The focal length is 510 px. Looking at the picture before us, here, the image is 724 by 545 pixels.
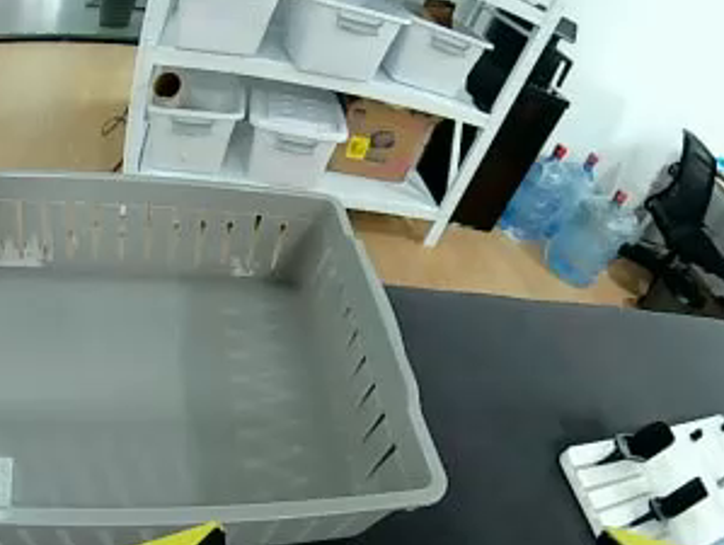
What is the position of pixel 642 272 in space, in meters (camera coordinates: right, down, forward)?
(1.554, -0.041, 2.543)

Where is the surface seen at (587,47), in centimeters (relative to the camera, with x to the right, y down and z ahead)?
(96.5, -104.4, 197.0)

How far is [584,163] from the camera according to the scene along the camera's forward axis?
2.26 m

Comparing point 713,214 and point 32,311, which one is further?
point 713,214

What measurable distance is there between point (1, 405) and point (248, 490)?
0.17 meters

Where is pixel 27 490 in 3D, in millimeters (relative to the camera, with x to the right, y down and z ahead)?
(-192, 112, 222)

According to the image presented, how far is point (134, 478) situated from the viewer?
0.836 ft

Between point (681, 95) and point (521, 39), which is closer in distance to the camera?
point (521, 39)

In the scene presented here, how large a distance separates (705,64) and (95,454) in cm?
288.6

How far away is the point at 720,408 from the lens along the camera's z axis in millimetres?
506

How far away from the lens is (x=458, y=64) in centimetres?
154.1

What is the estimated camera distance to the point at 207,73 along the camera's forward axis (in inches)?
61.44

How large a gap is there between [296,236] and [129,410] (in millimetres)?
182

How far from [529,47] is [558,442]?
1458mm

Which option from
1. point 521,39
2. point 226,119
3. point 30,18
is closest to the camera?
point 226,119

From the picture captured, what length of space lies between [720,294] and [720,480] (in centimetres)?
262.9

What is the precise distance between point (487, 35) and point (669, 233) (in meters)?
1.26

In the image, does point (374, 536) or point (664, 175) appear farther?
point (664, 175)

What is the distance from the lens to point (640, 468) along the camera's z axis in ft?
1.23

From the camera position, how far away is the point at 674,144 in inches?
93.66

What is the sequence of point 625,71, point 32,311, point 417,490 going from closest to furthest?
1. point 417,490
2. point 32,311
3. point 625,71

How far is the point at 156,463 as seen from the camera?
26.6 centimetres

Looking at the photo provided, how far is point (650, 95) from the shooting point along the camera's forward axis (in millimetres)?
2166
